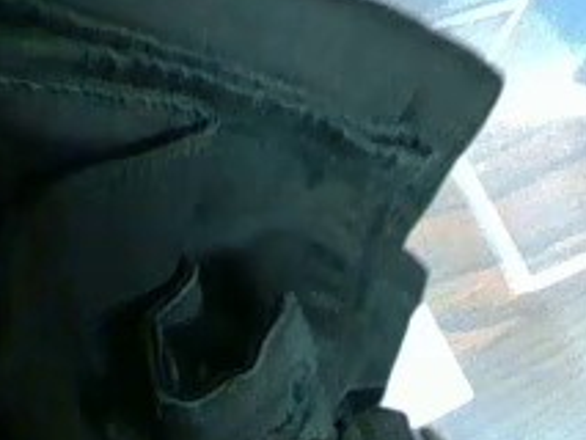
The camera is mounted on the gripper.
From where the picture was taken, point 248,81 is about 17 centimeters away.
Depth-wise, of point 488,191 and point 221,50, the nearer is point 221,50.
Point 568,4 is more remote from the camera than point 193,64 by 13 centimeters.
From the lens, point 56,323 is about 15 centimeters away.
